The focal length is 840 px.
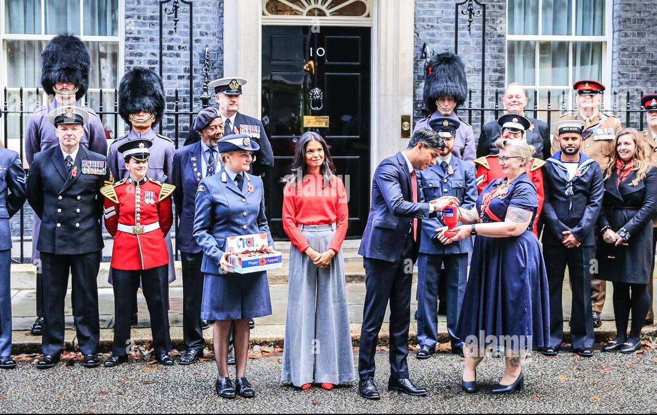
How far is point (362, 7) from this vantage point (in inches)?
422

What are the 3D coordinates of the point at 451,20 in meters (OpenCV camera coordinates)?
(1.54, -2.35, 10.62)

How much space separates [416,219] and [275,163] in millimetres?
4576

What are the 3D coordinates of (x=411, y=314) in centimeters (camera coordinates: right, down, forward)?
(84, 109, 858)

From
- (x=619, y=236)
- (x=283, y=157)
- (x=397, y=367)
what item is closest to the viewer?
(x=397, y=367)

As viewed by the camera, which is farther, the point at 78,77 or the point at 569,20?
the point at 569,20

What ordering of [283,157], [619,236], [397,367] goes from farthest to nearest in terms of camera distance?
[283,157], [619,236], [397,367]

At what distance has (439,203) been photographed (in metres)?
5.66

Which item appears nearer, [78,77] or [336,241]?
[336,241]

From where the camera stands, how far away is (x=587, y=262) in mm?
7188

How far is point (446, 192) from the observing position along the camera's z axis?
7.06m

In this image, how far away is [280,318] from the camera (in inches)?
316

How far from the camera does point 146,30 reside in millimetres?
10272

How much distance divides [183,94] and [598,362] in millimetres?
5920

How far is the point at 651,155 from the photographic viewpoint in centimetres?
824

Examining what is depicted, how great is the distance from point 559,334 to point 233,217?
315 cm

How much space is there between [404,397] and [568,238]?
2204mm

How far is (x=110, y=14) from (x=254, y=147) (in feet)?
17.3

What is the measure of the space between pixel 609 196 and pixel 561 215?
58 cm

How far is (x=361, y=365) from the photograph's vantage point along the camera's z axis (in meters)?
5.97

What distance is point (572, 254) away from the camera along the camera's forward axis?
722 centimetres

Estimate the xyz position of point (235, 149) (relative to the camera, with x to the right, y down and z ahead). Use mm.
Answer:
(-644, -401, 5839)

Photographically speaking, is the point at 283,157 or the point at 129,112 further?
the point at 283,157
